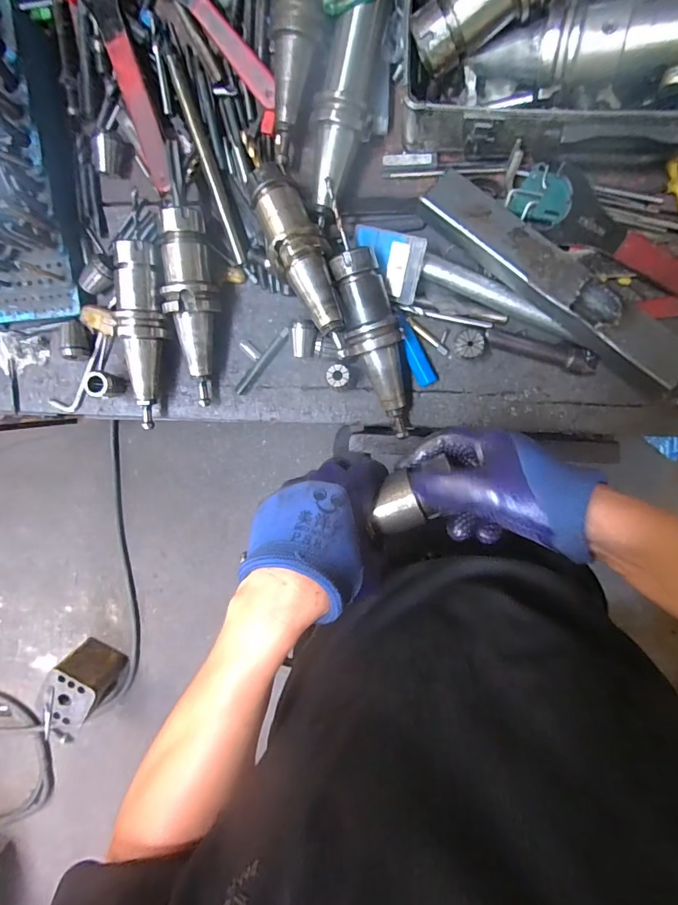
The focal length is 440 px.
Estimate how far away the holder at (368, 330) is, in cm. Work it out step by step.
Opposite edges: (361, 248), (398, 437)
Actual span ≈ 20.6 cm
Span in the image = √((398 − 361)² + (437 − 248)²) = 193 px
Depth = focal length × actual span ÷ span in the image = 440 × 20.6 ÷ 193 = 47.0 cm
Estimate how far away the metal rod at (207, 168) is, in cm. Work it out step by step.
Opposite edges: (168, 52), (245, 265)
Actual span ≈ 24.2 cm
Span in the image = √((245 − 168)² + (265 − 52)²) = 226 px
Depth = focal length × actual span ÷ span in the image = 440 × 24.2 ÷ 226 = 47.1 cm
